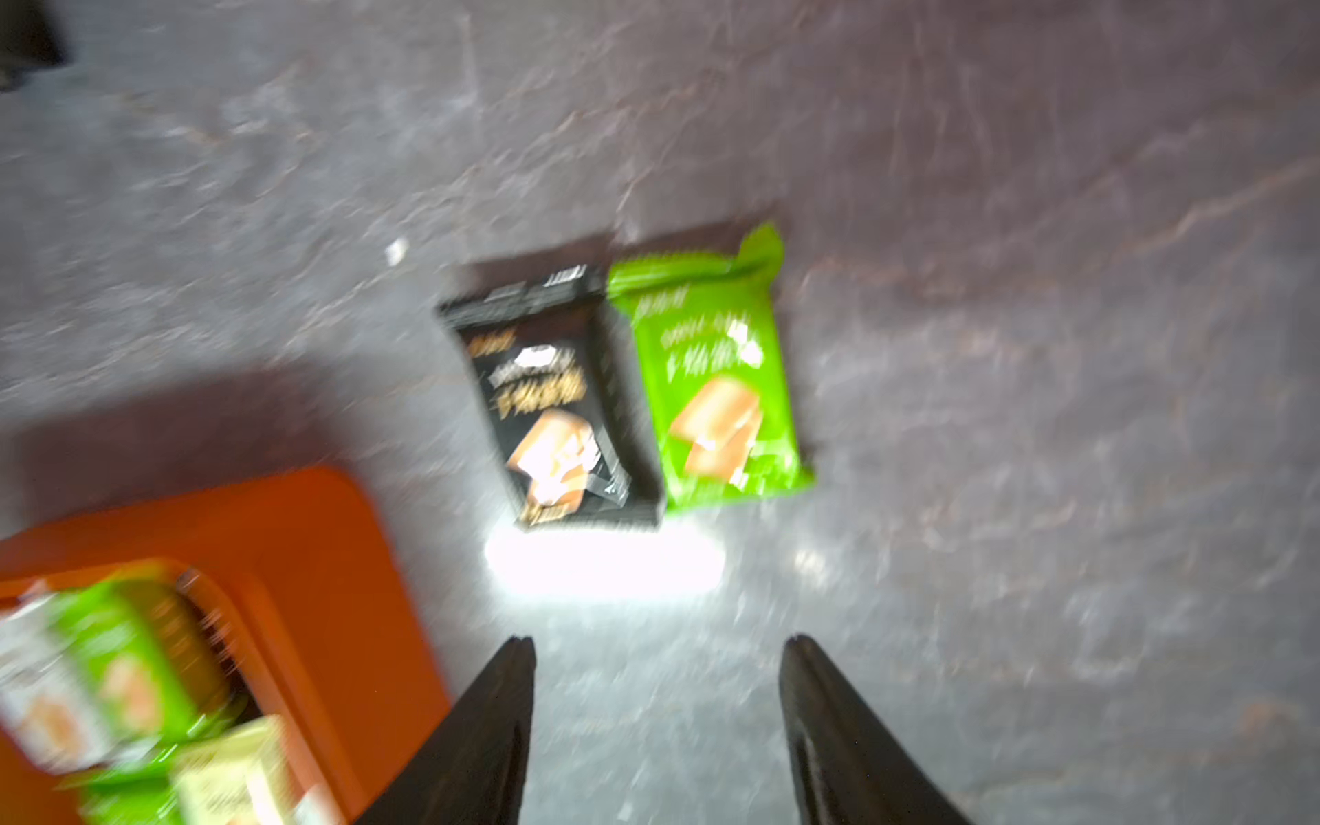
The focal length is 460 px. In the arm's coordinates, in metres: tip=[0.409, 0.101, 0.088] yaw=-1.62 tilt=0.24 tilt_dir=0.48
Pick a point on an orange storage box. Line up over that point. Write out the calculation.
Orange storage box: at (272, 551)
Where the gripper would land: (678, 513)
Error right in the image ≈ -0.132 m
Error up in the image ≈ -0.009 m
Image right, in the arm's axes = (cos(yaw), sin(yaw)) = (cos(-1.62), sin(-1.62)) = (-0.049, -0.999)
Image up, in the arm's axes = (-sin(yaw), cos(yaw)) = (0.999, -0.049)
Move = error right * image right + error up * image up = -0.132 * (-0.049, -0.999) + (-0.009) * (0.999, -0.049) = (-0.003, 0.132) m
New position = tip + move = (0.409, 0.101) + (-0.003, 0.132) = (0.406, 0.233) m
Length of the move = sqrt((-0.003)^2 + 0.132^2) = 0.132 m
Lined up before the move (within 0.02 m)? 0.132 >= 0.02, so no
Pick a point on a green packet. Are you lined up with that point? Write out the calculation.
Green packet: at (694, 299)
Where the gripper would land: (678, 513)
Error right in the image ≈ 0.003 m
Error up in the image ≈ 0.066 m
Image right, in the arm's axes = (cos(yaw), sin(yaw)) = (cos(-1.62), sin(-1.62)) = (-0.049, -0.999)
Image up, in the arm's axes = (-sin(yaw), cos(yaw)) = (0.999, -0.049)
Move = error right * image right + error up * image up = 0.003 * (-0.049, -0.999) + 0.066 * (0.999, -0.049) = (0.066, -0.006) m
New position = tip + move = (0.409, 0.101) + (0.066, -0.006) = (0.475, 0.095) m
Length of the move = sqrt(0.066^2 + (-0.006)^2) = 0.066 m
Lined up (within 0.02 m)? 0.066 >= 0.02, so no
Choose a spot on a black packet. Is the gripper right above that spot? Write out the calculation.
Black packet: at (529, 328)
Where the gripper would land: (678, 513)
Error right in the image ≈ -0.048 m
Error up in the image ≈ 0.058 m
Image right, in the arm's axes = (cos(yaw), sin(yaw)) = (cos(-1.62), sin(-1.62)) = (-0.049, -0.999)
Image up, in the arm's axes = (-sin(yaw), cos(yaw)) = (0.999, -0.049)
Move = error right * image right + error up * image up = -0.048 * (-0.049, -0.999) + 0.058 * (0.999, -0.049) = (0.060, 0.045) m
New position = tip + move = (0.409, 0.101) + (0.060, 0.045) = (0.469, 0.146) m
Length of the move = sqrt(0.060^2 + 0.045^2) = 0.075 m
Lined up (within 0.02 m)? 0.075 >= 0.02, so no
